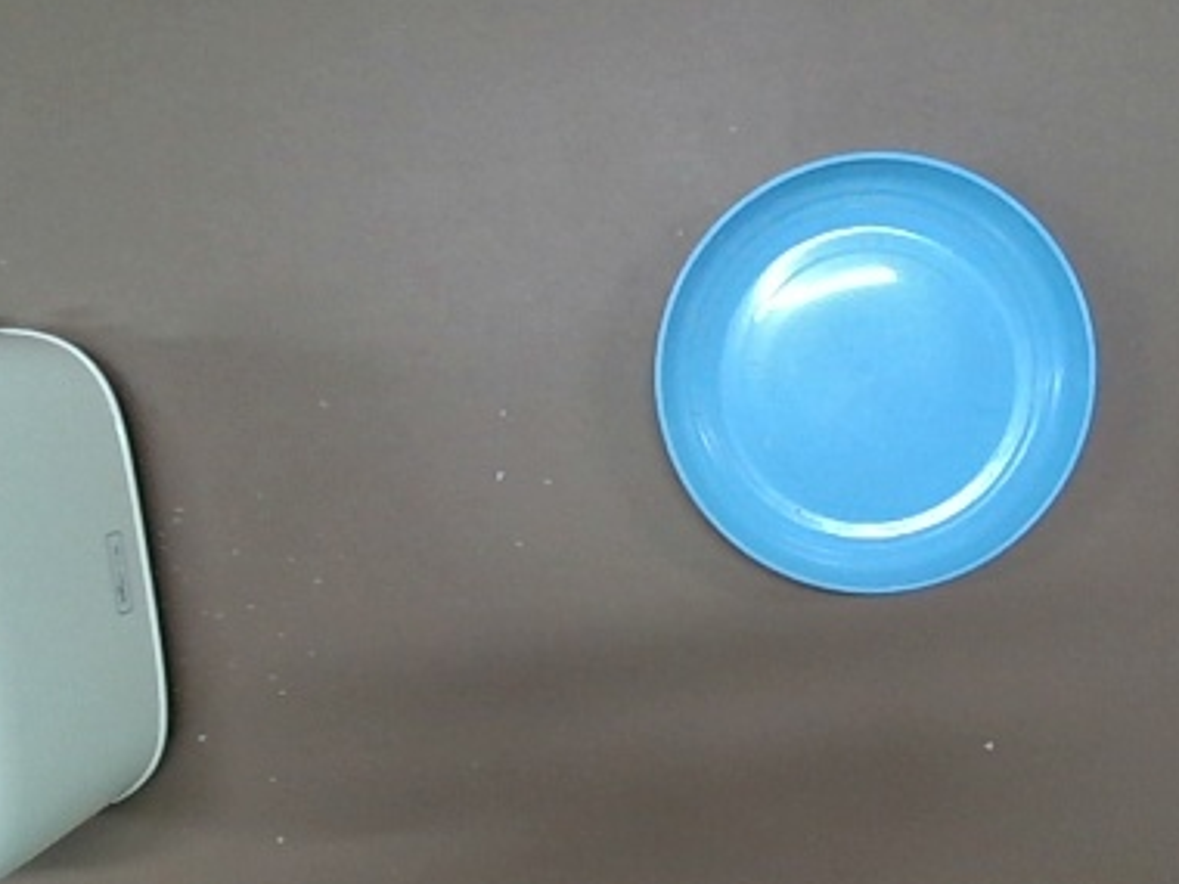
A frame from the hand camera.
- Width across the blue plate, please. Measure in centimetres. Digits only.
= 19.9
